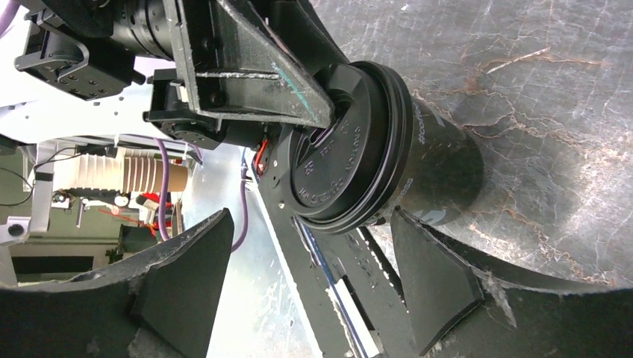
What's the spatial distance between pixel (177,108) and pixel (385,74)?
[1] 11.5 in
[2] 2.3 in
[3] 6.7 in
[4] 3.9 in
[1] 11.5 in
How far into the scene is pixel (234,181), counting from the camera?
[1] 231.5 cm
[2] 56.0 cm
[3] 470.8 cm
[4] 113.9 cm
[2] 56.0 cm
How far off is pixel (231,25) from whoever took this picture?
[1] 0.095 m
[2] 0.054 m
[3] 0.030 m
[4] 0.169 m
[4] 0.169 m
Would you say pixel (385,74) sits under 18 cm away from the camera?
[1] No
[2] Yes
[2] Yes
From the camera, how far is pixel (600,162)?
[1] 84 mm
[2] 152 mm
[2] 152 mm
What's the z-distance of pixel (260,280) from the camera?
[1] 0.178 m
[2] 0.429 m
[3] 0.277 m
[2] 0.429 m
